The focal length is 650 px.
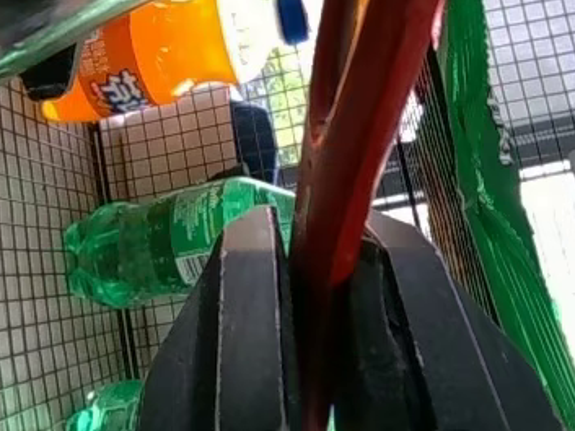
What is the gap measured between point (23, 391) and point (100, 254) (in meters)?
0.085

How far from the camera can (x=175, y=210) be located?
13.70 inches

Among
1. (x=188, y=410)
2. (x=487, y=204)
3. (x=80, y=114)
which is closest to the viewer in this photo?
(x=188, y=410)

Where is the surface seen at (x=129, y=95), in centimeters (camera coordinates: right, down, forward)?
(-8.3, -6.4, 33.2)

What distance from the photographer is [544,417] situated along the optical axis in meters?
0.064

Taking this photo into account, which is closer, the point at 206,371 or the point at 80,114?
the point at 206,371

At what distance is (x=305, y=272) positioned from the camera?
74 millimetres

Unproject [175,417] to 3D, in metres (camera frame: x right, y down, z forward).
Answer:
(-0.011, 0.020, 0.063)

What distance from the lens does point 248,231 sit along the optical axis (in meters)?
0.085

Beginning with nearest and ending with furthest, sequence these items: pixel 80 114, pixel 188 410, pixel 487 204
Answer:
pixel 188 410
pixel 487 204
pixel 80 114

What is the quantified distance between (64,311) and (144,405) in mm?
299

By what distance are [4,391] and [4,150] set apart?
0.112m

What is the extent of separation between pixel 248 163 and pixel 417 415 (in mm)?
395

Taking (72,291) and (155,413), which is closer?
(155,413)

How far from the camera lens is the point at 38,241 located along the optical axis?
1.058 ft

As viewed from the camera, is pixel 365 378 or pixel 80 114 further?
pixel 80 114

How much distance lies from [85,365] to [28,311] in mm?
67

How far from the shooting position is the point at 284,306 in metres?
0.073

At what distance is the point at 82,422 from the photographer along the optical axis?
33.9 centimetres

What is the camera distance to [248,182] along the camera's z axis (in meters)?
0.356

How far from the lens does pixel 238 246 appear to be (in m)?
0.081

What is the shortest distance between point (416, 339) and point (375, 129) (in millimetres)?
22

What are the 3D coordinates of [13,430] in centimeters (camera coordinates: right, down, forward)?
(-11.8, 9.3, 27.6)
